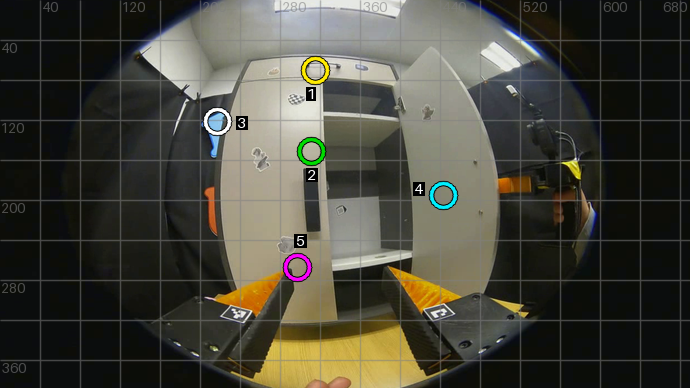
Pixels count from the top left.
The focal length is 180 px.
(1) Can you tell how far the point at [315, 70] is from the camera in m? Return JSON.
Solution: {"estimate_m": 0.408}
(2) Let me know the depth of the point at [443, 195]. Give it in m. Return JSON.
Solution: {"estimate_m": 0.342}
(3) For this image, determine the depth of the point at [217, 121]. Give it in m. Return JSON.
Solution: {"estimate_m": 0.709}
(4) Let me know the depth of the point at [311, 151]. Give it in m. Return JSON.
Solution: {"estimate_m": 0.380}
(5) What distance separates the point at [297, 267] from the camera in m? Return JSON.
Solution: {"estimate_m": 0.350}
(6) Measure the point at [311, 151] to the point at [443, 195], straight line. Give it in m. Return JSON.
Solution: {"estimate_m": 0.311}
